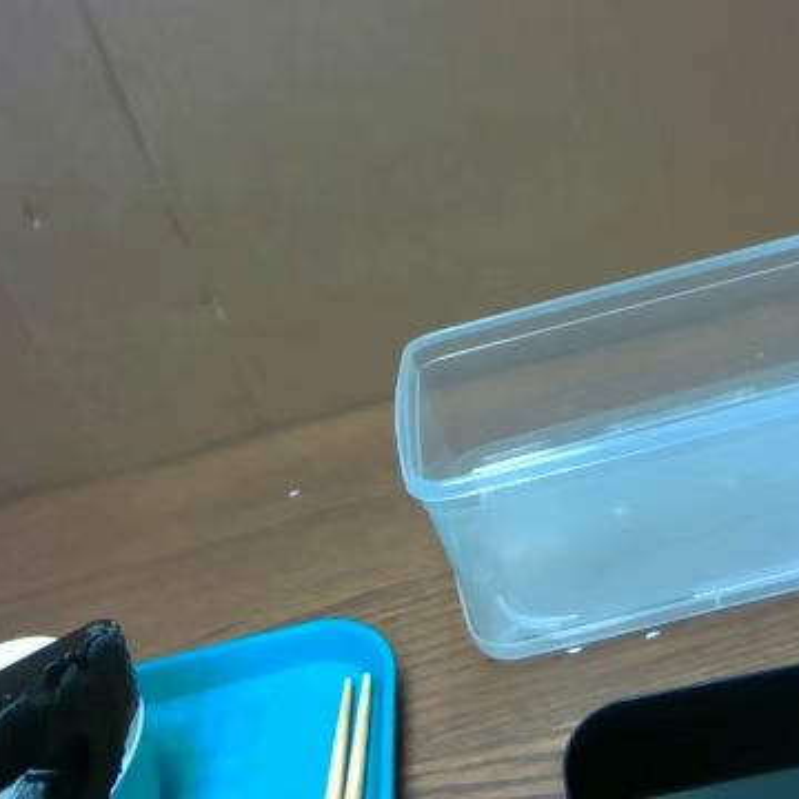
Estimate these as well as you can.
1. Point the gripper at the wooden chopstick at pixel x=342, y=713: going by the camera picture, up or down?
Shift down, then it points at the wooden chopstick at pixel x=342, y=713.
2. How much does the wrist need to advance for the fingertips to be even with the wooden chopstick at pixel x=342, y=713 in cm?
The wooden chopstick at pixel x=342, y=713: 16.6 centimeters.
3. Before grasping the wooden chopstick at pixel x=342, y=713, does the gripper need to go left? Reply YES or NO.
YES.
